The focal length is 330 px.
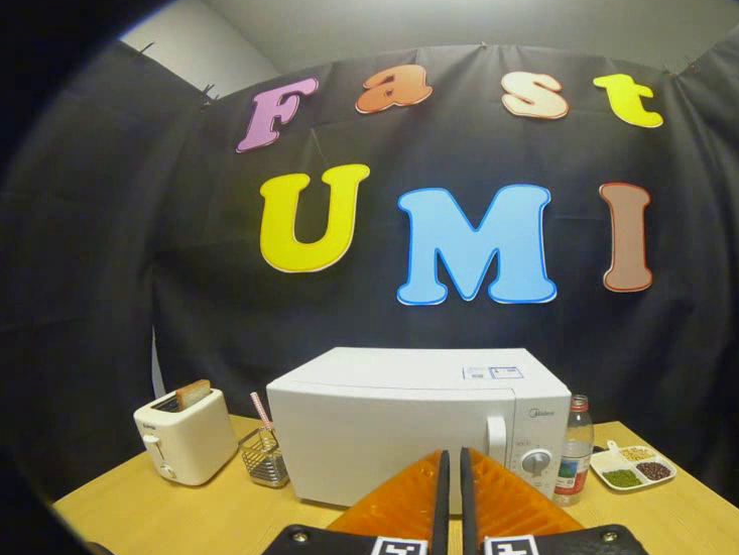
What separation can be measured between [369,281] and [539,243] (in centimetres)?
38.5

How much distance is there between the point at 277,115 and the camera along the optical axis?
0.91 metres

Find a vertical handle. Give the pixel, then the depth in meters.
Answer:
(497, 439), 0.296 meters

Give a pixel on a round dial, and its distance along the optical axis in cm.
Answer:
(536, 463), 29.2 cm

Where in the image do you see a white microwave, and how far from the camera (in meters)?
(409, 419), 0.342 meters

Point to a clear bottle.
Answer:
(575, 451)

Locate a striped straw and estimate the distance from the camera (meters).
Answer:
(261, 411), 0.594 meters

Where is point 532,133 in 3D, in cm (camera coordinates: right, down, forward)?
(36.2, -42.1, 66.8)

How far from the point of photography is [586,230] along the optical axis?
0.60m

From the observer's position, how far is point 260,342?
0.80 metres

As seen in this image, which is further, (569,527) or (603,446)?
(603,446)

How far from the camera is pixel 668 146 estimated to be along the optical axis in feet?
1.80

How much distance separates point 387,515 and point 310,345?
70.9cm

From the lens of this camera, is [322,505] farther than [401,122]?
No

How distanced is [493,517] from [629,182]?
2.752 ft

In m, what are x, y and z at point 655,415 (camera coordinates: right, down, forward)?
(0.655, 0.361, 0.490)

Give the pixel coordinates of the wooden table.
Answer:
(189, 530)

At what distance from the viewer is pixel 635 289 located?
55.1 centimetres

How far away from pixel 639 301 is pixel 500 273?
0.33 meters

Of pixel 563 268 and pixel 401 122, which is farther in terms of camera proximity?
pixel 401 122

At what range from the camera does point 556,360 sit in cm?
59.5

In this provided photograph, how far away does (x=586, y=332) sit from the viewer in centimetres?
58.0

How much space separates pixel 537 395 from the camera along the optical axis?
0.30 meters
